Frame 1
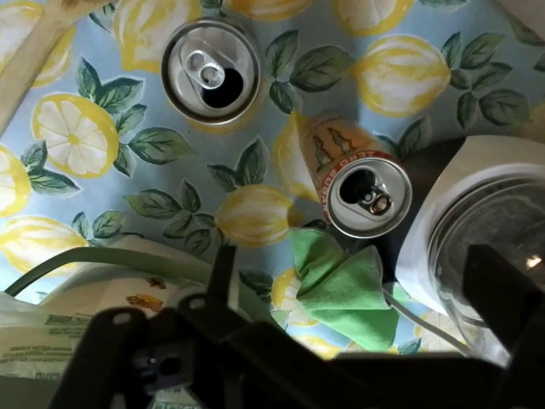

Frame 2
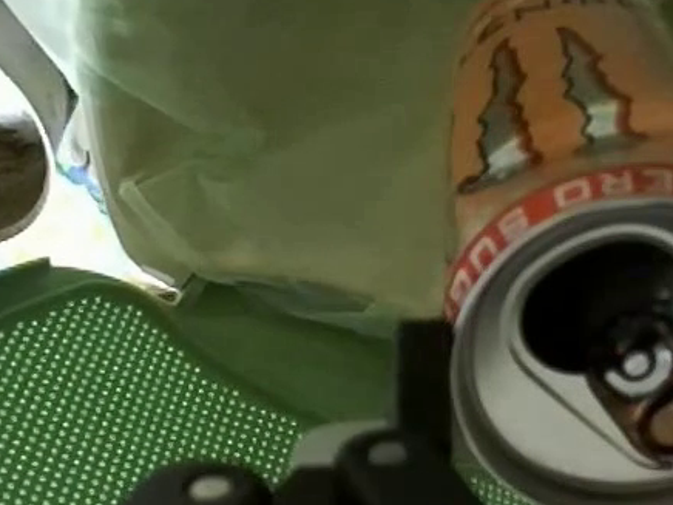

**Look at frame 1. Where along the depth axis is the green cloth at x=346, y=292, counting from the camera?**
About 0.417 m.

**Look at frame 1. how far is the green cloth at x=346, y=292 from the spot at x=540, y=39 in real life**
roughly 0.289 m

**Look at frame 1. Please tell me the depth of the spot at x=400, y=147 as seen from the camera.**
Close to 0.410 m.

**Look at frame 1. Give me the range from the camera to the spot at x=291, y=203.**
I'd say 0.428 m.

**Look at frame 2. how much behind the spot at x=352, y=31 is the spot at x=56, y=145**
0.207 m behind.

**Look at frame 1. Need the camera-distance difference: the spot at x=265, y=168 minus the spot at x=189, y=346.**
Around 0.301 m, I think.

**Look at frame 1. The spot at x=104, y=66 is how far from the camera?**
Estimated at 0.369 m.

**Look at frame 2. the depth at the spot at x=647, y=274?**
Estimated at 0.160 m.

